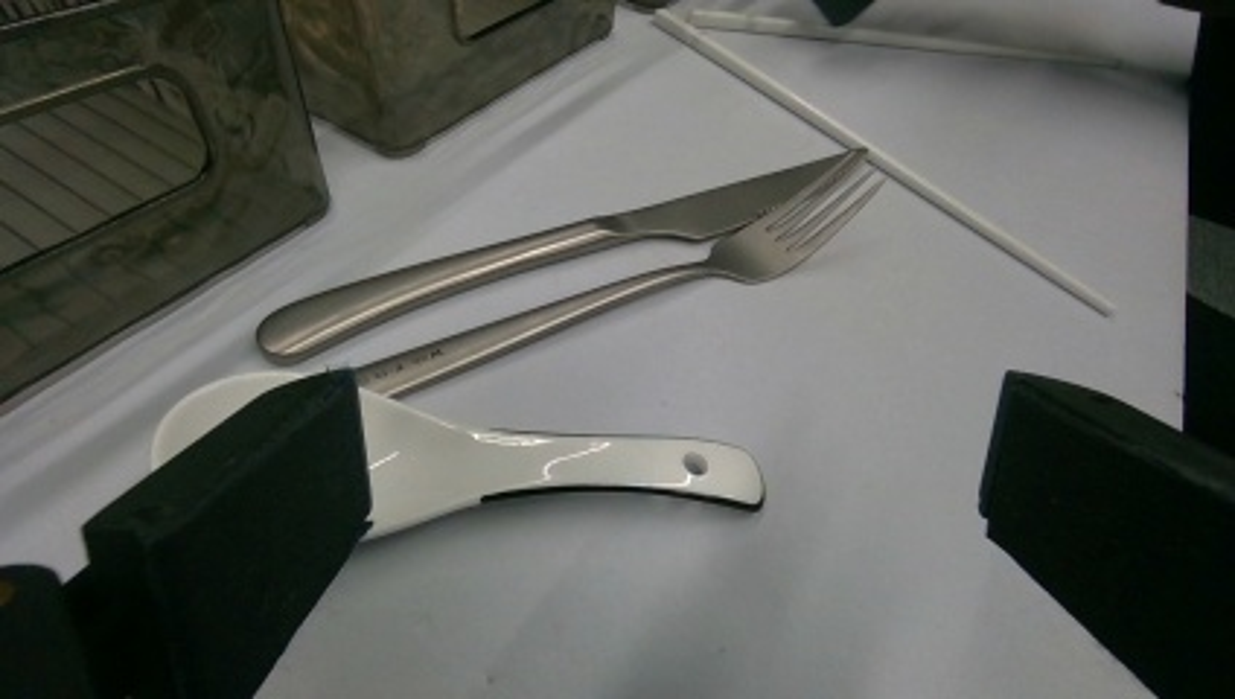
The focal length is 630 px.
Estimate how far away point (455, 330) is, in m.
0.184
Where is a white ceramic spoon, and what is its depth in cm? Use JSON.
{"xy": [444, 467], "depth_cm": 15.1}
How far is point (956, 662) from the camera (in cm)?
13.8
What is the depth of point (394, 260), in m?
0.201
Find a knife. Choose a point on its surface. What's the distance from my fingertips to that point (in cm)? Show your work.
Where the fingertips would meet: pixel (674, 385), depth ≈ 11.2 cm
Knife: pixel (342, 313), depth ≈ 18.0 cm
Ahead = object depth - fingertip depth = 18.0 - 11.2 = 6.8 cm
Right of the fingertips ≈ -8.9 cm
Down from the fingertips ≈ -1.7 cm
Distance = √(ahead² + right² + down²) = √(6.8² + (-8.9)² + (-1.7)²) = 11.3 cm
